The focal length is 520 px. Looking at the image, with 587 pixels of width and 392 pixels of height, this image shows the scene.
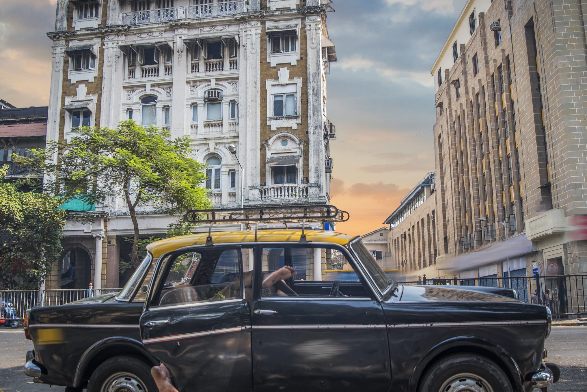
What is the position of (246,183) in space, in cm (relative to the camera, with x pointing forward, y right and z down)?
(2962, -268, -69)

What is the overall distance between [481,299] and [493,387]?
76cm

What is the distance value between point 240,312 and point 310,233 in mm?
1000

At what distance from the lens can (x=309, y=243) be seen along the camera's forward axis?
4.92 metres

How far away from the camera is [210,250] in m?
5.07

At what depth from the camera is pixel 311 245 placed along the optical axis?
492 cm

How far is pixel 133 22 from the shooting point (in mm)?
32573

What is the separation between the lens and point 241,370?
4534 millimetres

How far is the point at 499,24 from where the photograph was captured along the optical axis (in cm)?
3532

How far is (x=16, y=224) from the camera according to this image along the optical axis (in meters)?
26.5

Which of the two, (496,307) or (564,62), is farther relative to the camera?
(564,62)

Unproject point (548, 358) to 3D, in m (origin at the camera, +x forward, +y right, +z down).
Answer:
(8.50, 4.23, 2.69)

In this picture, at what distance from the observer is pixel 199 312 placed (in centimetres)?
464

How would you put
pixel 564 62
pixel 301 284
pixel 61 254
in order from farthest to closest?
pixel 61 254 → pixel 564 62 → pixel 301 284

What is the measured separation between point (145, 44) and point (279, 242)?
2962 centimetres

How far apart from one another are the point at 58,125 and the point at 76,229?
6827 mm

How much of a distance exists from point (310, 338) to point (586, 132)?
25.9 meters

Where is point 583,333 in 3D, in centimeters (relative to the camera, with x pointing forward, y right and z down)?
(1222, 692, 328)

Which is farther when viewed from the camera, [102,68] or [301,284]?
[102,68]

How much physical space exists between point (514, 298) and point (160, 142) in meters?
19.7

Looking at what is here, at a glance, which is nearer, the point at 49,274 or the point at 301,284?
the point at 301,284

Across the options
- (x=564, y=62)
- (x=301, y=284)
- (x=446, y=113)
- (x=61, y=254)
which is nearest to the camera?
(x=301, y=284)

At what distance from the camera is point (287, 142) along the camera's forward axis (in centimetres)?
2977
